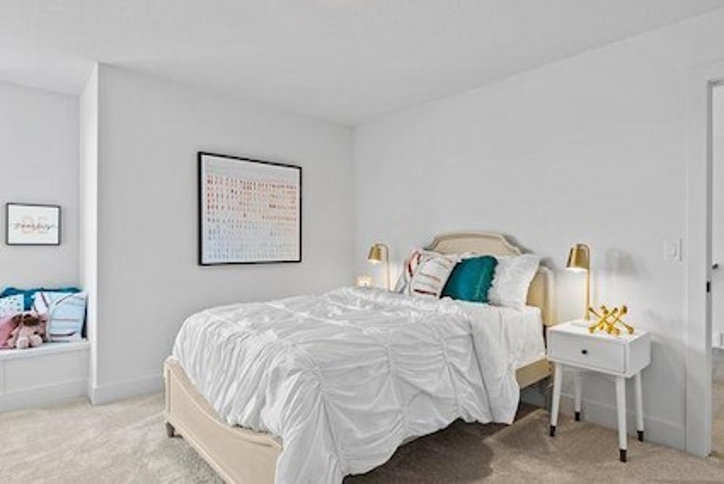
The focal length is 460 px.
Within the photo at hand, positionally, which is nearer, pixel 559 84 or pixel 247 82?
pixel 559 84

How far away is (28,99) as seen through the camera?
4061 mm

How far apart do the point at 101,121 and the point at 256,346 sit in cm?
234

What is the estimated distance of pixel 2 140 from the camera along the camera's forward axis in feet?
13.0

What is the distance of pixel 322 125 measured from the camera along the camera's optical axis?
4758 mm

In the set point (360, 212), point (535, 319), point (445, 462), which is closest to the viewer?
point (445, 462)

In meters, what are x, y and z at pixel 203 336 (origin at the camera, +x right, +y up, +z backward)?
(-0.81, -0.50, -2.51)

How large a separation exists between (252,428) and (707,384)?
2.37 meters

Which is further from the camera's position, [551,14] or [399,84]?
[399,84]

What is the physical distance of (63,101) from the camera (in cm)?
420

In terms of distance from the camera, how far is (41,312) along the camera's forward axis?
12.3ft

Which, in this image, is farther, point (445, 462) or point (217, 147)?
point (217, 147)

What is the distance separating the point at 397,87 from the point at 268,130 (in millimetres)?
1294

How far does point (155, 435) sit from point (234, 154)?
2.30m

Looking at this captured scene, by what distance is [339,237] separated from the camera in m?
4.88

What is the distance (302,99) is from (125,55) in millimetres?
1354

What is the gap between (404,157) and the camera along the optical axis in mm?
4340

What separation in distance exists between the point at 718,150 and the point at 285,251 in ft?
15.6

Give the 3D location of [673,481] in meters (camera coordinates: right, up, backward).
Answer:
(1.51, -1.16, -2.08)

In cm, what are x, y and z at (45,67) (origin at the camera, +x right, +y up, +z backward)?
(-223, 124, -359)

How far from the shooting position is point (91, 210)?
11.7ft

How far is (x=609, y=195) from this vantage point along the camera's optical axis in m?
2.82

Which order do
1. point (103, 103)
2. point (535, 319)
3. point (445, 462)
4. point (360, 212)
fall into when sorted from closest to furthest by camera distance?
point (445, 462) → point (535, 319) → point (103, 103) → point (360, 212)
